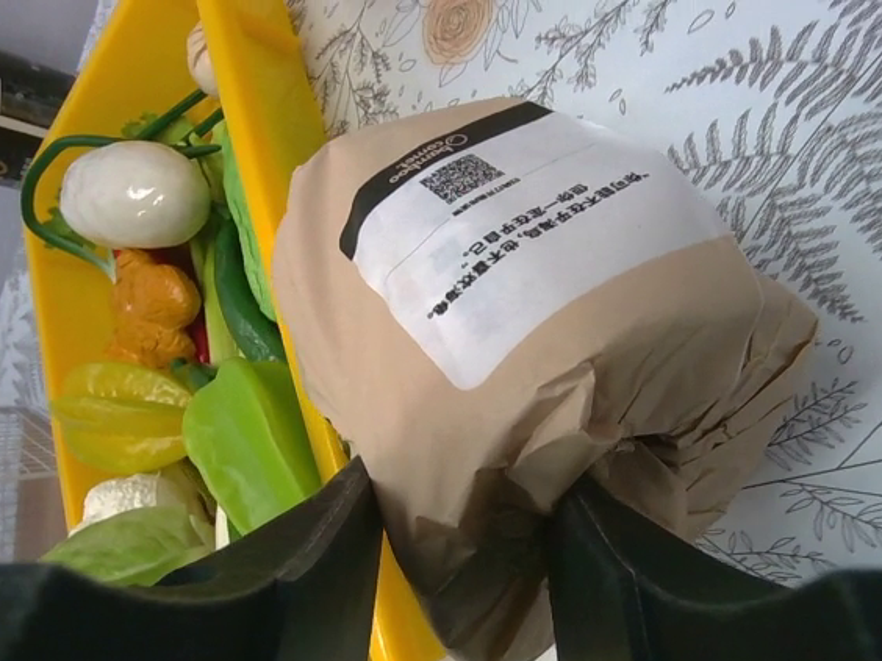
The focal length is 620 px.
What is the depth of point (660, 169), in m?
0.126
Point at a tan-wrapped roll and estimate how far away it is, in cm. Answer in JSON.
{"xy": [621, 347], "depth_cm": 10.3}
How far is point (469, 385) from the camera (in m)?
0.106
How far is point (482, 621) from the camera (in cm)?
12.9
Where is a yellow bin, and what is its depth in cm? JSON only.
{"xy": [135, 74], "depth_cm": 34.9}
